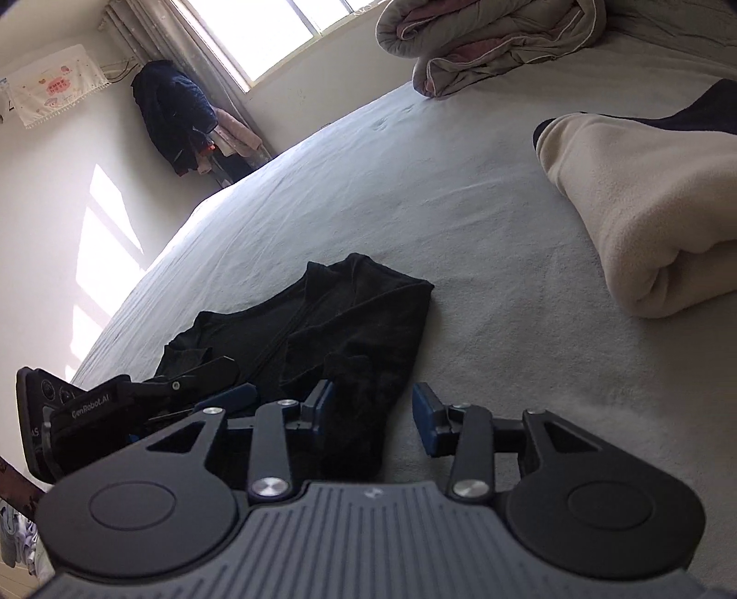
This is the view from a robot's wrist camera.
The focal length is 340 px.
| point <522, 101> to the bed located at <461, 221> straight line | 27.8 cm. |
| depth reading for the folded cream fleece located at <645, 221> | 9.8 cm. |
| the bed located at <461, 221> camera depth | 26.3 cm. |
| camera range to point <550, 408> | 13.1 cm. |
